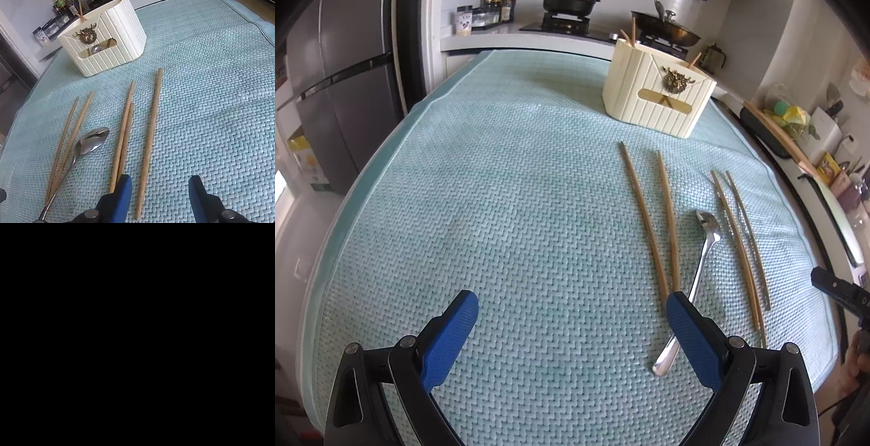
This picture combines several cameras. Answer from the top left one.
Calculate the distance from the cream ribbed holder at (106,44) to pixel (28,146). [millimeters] Looks like 290 mm.
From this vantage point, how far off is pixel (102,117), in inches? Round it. The depth is 12 in.
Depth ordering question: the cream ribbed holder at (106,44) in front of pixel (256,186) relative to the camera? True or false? false
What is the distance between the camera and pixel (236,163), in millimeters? Roughly 157 mm from the viewpoint.
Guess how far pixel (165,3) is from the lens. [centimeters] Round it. It's about 61 cm away.
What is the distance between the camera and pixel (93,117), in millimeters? Close to 307 mm.
